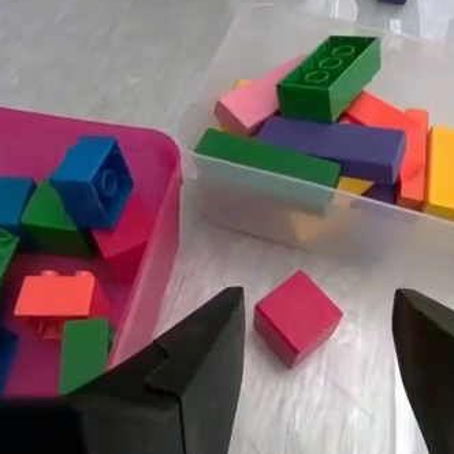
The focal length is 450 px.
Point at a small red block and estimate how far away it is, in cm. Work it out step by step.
Position in the image: (298, 315)
Edges: (266, 343), (323, 293)
Size in the image = √((323 - 266)² + (343 - 293)²) = 76 px
Actual size ≈ 3.7 cm
Depth = focal length · actual size / size in the image = 450 · 3.7 / 76 = 21.9 cm
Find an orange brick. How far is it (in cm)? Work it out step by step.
Position in the image: (59, 298)
Edges: (17, 318), (97, 282)
Size in the image = √((97 - 17)² + (318 - 282)²) = 88 px
Actual size ≈ 3.7 cm
Depth = focal length · actual size / size in the image = 450 · 3.7 / 88 = 18.9 cm
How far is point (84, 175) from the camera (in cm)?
19.4
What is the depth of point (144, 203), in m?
0.23
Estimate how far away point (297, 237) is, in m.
0.25
